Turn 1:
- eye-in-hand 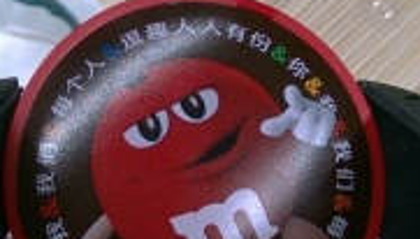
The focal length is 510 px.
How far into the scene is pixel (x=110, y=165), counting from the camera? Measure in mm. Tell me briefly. About 81mm from the camera.
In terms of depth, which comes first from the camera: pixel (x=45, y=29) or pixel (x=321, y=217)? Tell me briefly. pixel (x=321, y=217)
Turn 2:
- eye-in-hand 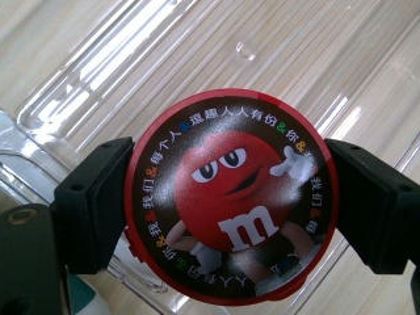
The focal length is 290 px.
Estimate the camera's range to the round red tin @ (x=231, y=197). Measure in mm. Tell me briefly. Looks like 80mm.
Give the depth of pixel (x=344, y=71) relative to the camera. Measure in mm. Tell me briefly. 195mm or so.
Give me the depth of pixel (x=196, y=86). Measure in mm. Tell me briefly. Roughly 181mm.
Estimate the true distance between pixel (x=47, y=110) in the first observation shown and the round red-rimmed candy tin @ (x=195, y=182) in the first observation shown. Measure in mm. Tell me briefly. They're about 27mm apart.
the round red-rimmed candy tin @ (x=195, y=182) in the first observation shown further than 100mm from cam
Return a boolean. false
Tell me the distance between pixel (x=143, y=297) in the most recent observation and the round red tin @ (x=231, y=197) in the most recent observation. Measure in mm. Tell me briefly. It comes to 125mm.
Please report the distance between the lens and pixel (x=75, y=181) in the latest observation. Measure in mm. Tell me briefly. Roughly 71mm from the viewpoint.
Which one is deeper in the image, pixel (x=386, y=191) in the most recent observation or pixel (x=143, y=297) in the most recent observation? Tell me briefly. Pixel (x=143, y=297) in the most recent observation is more distant.
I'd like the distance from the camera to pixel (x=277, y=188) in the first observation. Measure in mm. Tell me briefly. Approximately 84mm.
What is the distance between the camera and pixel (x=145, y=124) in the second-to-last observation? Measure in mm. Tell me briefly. About 82mm from the camera.
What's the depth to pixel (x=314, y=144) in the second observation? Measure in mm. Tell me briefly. Somewhere near 83mm.
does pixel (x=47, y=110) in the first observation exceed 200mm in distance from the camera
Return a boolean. false
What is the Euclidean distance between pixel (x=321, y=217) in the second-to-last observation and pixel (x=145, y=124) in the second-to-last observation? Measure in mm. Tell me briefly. approx 32mm
